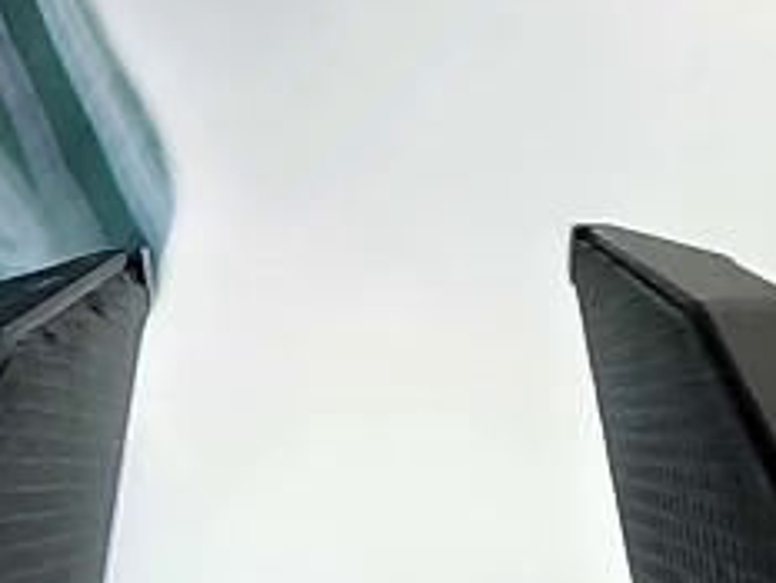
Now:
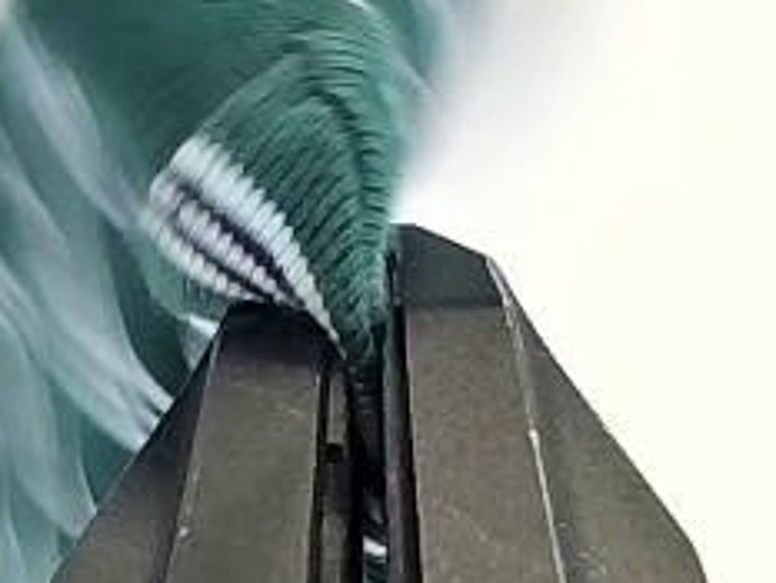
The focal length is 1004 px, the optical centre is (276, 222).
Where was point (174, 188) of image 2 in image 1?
moved
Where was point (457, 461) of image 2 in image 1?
moved
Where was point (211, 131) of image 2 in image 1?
moved
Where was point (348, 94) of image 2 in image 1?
moved
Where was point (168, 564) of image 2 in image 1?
on the gripper
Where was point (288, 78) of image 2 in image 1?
moved
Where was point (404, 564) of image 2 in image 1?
on the gripper
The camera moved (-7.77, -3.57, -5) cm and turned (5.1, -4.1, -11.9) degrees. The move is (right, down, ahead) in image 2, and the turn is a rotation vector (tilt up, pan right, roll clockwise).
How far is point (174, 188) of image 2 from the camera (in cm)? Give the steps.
Same point in image 1: it moved, so can't triangulate
Estimated depth ≈ 8.8 cm
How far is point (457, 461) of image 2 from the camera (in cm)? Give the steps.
Same point in image 1: it moved, so can't triangulate
Estimated depth ≈ 6.4 cm
